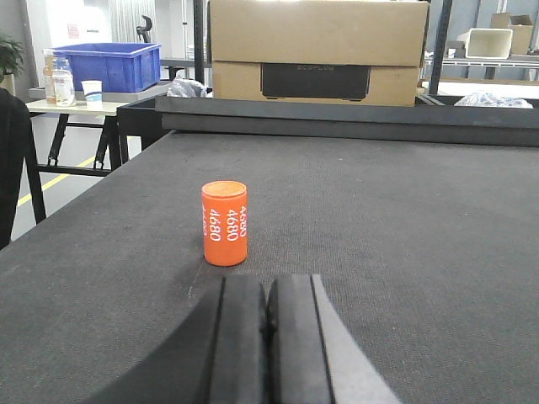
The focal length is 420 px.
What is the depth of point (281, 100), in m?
0.966
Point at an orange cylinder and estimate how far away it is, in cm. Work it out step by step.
Location: (225, 222)
Edges: (224, 181), (224, 266)
Size in pixels = 266 - 181 = 85 px
True size ≈ 8.9 cm
Distance = focal length * true size / size in pixels = 420 * 8.9 / 85 = 44.0 cm
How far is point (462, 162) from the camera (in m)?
0.805
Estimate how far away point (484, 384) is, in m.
0.297
